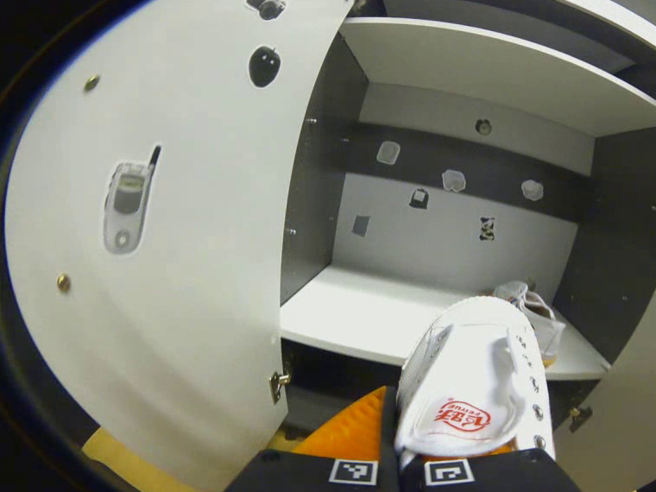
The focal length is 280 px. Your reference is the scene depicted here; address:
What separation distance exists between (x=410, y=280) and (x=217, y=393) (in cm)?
42.1

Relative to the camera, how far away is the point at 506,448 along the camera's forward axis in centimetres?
5.8

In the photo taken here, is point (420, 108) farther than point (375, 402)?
Yes

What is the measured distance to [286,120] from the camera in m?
0.225

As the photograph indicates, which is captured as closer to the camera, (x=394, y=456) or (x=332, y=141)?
(x=394, y=456)

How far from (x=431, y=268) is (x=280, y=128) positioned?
41.9 cm

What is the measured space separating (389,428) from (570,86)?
48.3cm

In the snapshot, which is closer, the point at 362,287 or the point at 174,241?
the point at 174,241

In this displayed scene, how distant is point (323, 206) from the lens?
449mm

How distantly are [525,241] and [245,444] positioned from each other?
2.008ft

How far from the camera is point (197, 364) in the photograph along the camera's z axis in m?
0.183

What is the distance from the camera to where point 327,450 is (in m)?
0.076

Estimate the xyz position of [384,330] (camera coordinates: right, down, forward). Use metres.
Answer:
(0.069, 0.123, 0.334)

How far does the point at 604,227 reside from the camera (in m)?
0.289

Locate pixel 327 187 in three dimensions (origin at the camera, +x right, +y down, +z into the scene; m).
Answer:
(-0.004, -0.107, 0.444)

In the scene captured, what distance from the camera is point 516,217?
0.433m

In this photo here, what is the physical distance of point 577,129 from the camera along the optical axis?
33.6 centimetres
